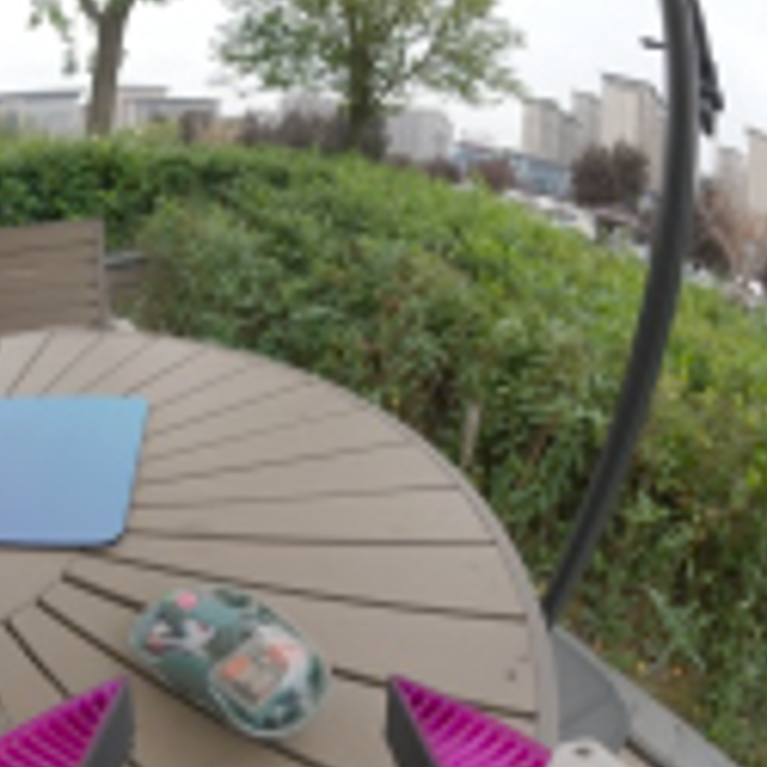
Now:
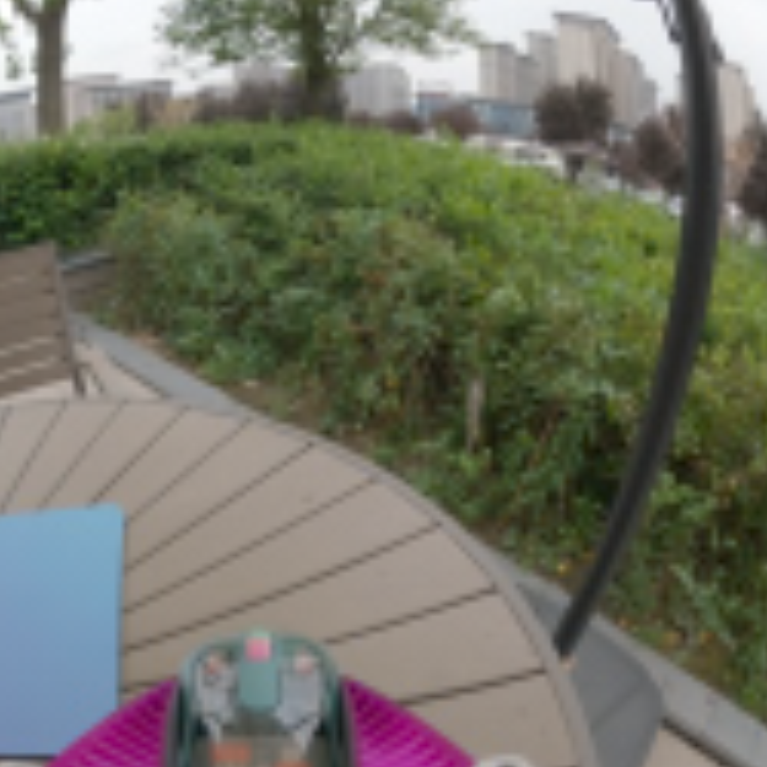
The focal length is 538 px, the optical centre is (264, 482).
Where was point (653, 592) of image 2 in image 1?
[628, 620]
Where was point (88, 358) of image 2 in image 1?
[119, 326]
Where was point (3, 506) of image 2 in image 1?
[42, 393]
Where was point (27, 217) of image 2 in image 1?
[68, 211]
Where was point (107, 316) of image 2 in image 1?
[132, 314]
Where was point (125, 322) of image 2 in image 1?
[149, 322]
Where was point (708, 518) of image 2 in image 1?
[685, 549]
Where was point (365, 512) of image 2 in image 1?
[352, 426]
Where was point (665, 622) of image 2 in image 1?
[638, 652]
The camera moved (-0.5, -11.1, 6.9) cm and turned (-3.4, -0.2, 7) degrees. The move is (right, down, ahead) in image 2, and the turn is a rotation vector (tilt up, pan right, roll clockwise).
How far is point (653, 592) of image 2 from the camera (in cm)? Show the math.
Match in image 1: (628, 620)
Lens distortion: too large to triangulate
Estimated depth ≈ 110.1 cm
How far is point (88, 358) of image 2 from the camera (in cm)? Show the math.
Match in image 1: (119, 326)
Lens distortion: too large to triangulate
Estimated depth ≈ 101.5 cm
